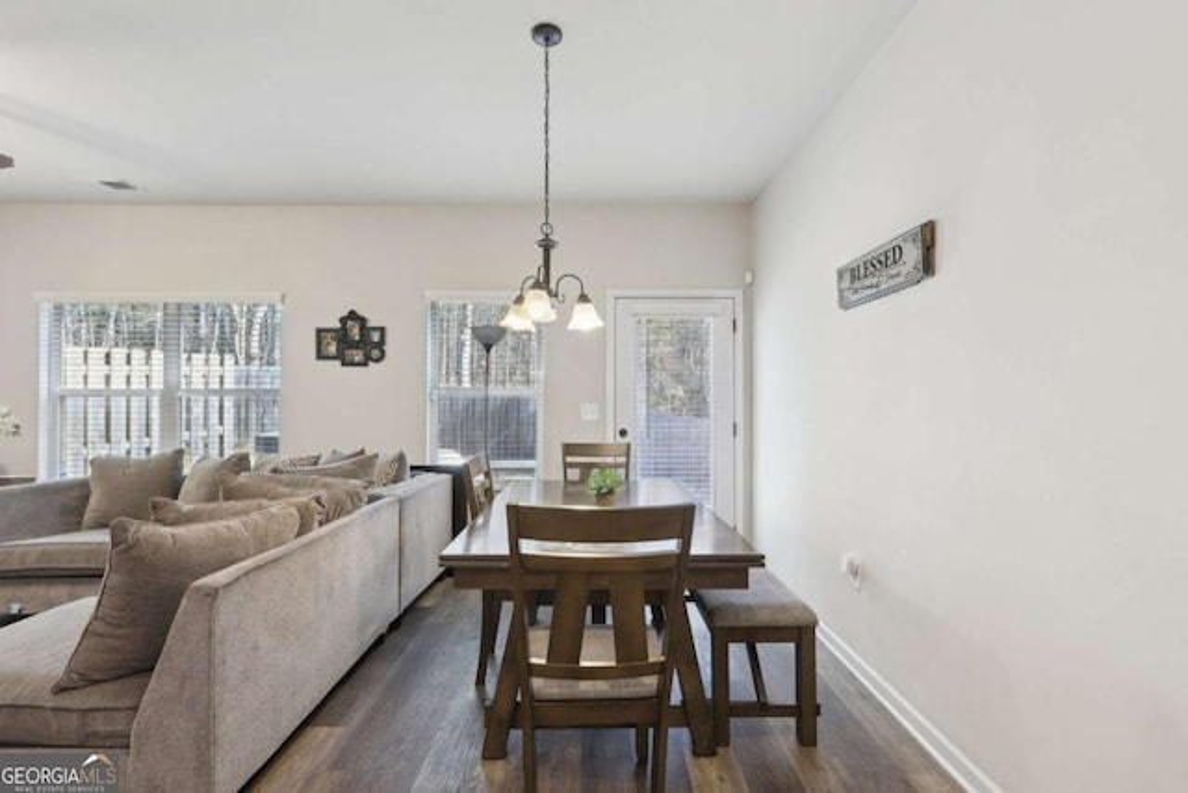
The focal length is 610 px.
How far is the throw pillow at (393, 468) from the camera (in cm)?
371.4
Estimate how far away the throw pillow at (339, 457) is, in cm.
377.3
